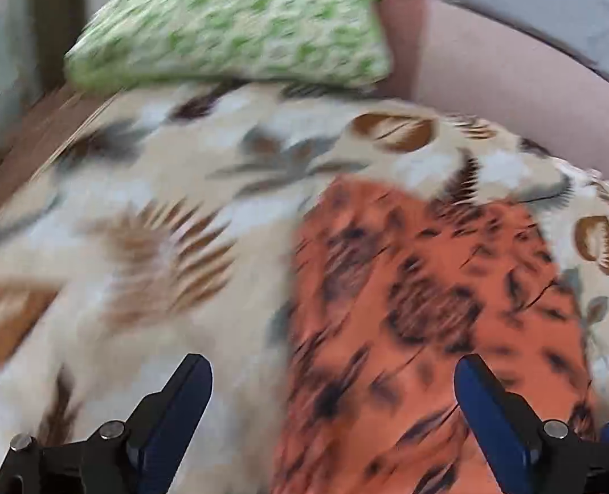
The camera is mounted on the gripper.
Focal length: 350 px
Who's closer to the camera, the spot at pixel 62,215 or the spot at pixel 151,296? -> I'd say the spot at pixel 151,296.
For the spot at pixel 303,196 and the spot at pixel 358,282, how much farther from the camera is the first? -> Depth difference is 12.5 centimetres.
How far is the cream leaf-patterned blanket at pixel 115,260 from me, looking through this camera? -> It's roughly 26.8 centimetres from the lens.
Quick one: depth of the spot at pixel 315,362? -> It's roughly 19.7 centimetres from the lens.
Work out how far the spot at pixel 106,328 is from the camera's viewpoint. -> Roughly 22.4 centimetres.
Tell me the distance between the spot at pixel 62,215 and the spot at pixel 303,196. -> I get 25.6 centimetres.
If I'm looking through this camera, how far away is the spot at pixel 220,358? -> The camera is 22.2 centimetres from the spot at pixel 220,358.
